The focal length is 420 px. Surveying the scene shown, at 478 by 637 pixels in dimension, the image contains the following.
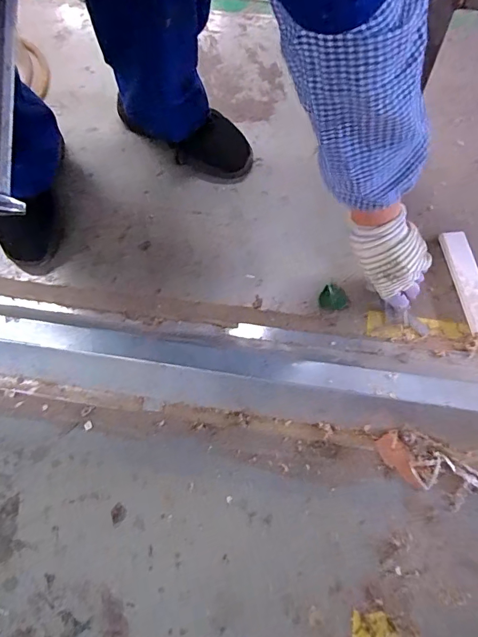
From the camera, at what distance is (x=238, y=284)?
0.582m

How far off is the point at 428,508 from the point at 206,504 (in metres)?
0.242

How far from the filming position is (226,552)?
447 mm

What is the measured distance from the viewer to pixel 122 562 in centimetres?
44.9

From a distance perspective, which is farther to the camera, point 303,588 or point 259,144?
point 259,144

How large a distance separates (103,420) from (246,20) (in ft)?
2.643

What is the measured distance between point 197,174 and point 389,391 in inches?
16.85

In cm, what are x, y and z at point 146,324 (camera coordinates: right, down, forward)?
(-12.1, 0.7, 55.7)

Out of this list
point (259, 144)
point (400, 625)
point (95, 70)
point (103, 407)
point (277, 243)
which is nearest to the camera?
point (400, 625)

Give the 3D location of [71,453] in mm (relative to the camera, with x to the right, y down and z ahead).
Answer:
(-197, 159, 497)

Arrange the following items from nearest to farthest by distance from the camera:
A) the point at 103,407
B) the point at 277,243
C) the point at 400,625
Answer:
1. the point at 400,625
2. the point at 103,407
3. the point at 277,243

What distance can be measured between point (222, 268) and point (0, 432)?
34.8 centimetres

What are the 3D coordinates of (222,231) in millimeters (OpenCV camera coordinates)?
(-25, -128, 623)

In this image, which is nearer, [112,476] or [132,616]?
[132,616]

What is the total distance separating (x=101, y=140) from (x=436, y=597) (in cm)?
77.6

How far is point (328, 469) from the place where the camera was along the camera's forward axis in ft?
1.569

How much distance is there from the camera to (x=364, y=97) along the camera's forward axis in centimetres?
30.2

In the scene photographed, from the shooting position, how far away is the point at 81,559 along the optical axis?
0.451 meters

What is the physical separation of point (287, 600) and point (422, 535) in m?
0.158

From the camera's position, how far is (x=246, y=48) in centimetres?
78.4

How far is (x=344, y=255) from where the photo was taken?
0.594 meters

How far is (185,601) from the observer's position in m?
0.431
